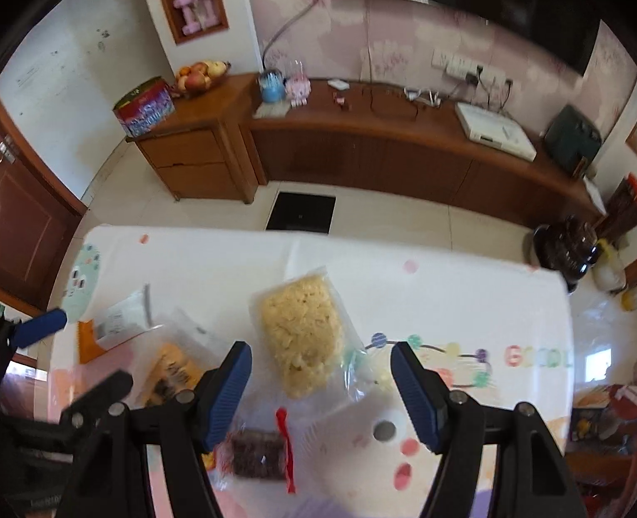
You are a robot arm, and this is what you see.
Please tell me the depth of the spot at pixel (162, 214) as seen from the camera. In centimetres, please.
~116.1 centimetres
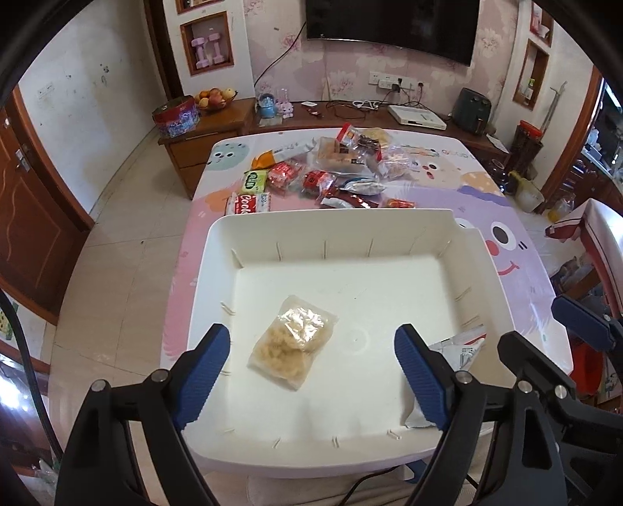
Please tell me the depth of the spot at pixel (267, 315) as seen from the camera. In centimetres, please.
~28.3 centimetres
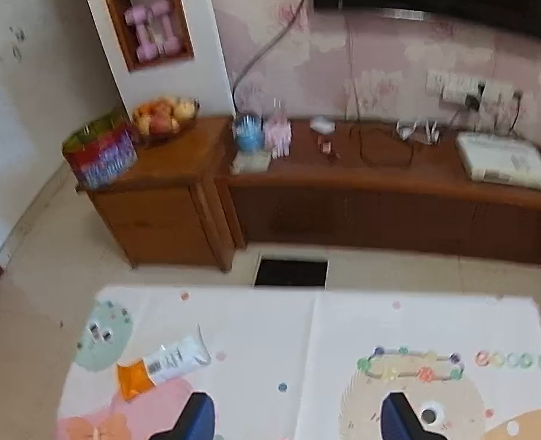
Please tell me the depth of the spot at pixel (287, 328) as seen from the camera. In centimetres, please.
~44.1 centimetres
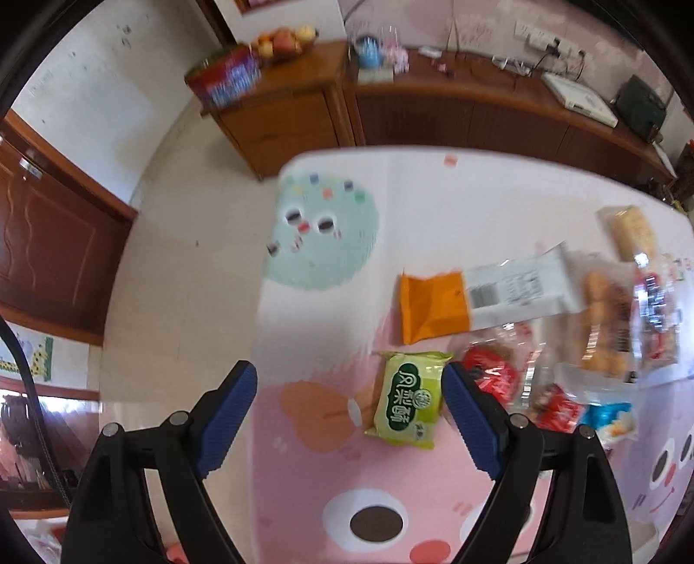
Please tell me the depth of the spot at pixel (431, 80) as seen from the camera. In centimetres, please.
~67.3 centimetres
